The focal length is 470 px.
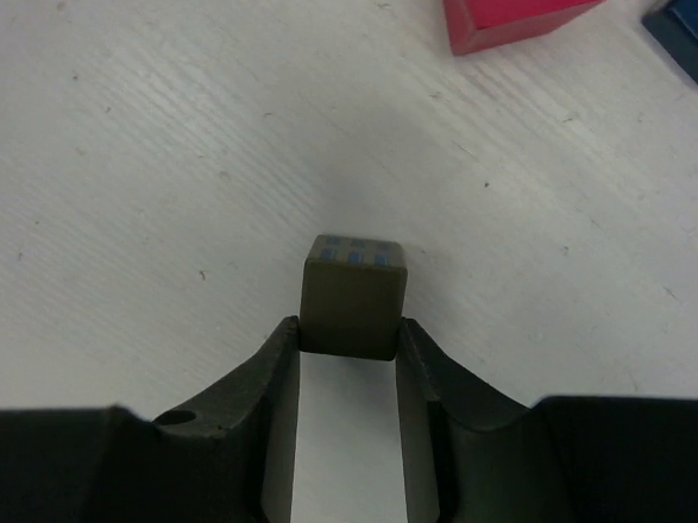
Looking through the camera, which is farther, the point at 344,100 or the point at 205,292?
the point at 205,292

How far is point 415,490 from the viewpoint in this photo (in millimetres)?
106

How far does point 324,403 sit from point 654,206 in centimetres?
13.0

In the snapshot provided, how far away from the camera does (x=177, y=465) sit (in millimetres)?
49

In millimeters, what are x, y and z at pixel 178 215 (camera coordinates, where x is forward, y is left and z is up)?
(158, 57, 15)

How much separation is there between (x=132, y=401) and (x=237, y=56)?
13.2cm

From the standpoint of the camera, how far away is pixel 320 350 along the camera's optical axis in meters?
0.137

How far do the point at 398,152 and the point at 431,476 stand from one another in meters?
0.096

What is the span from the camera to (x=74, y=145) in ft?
0.506

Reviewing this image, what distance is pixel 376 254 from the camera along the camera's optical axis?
0.139 meters

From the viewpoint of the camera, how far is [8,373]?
0.181 meters

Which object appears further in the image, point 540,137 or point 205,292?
point 205,292

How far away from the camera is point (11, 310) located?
0.173 metres

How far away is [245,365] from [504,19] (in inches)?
3.65

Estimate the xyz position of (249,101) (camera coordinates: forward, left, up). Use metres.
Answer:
(0.146, 0.031, 0.050)

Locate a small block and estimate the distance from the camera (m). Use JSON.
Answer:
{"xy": [353, 289], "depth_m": 0.131}

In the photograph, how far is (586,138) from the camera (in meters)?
0.140
